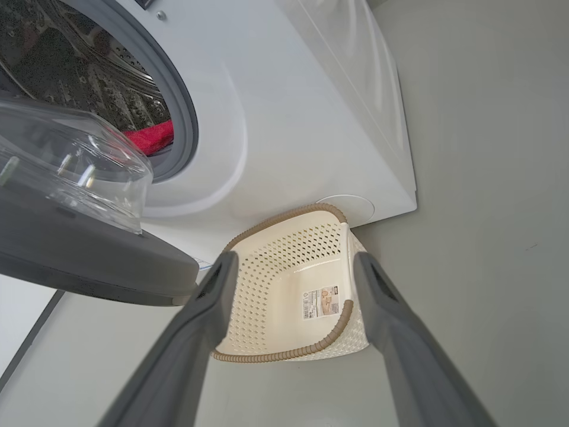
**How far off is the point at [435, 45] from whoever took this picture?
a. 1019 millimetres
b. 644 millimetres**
b

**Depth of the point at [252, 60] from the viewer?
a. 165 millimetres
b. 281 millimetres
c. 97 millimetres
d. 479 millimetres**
b

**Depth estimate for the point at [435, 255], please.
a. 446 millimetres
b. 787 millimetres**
a

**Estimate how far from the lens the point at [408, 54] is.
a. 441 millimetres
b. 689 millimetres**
b

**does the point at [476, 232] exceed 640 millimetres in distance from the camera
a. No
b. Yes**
a

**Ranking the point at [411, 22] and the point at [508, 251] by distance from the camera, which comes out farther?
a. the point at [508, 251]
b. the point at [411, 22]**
b

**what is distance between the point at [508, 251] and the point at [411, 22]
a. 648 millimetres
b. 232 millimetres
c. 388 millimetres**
a

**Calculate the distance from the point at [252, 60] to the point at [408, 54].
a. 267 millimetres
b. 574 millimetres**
b

